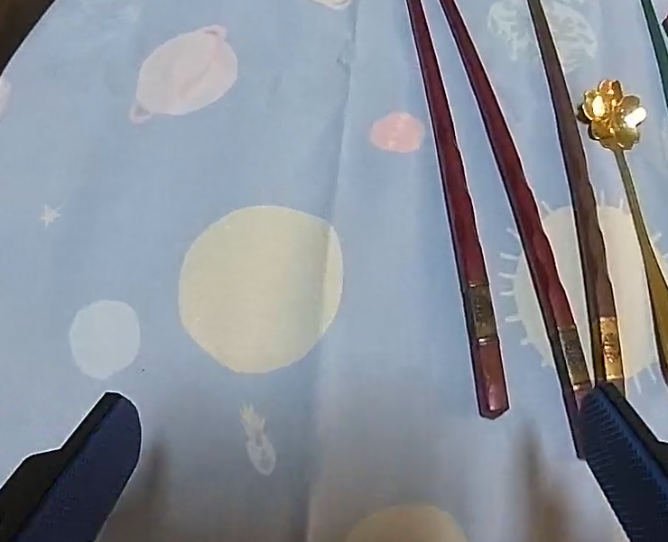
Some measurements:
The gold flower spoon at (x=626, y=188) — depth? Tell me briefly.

Its depth is about 17.8 cm.

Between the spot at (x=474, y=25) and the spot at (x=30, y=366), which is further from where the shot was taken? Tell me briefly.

The spot at (x=474, y=25) is further.

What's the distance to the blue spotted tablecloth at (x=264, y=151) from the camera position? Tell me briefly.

The blue spotted tablecloth at (x=264, y=151) sits about 18.7 cm away.

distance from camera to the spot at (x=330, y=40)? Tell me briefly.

About 21.0 cm.

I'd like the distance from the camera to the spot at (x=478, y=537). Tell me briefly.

The depth is 13.3 cm.

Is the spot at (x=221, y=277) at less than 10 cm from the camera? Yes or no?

no

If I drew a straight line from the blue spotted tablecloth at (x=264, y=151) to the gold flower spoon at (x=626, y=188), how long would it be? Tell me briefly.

12.9 cm

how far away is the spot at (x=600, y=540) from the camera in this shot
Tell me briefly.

That's 13.0 cm.

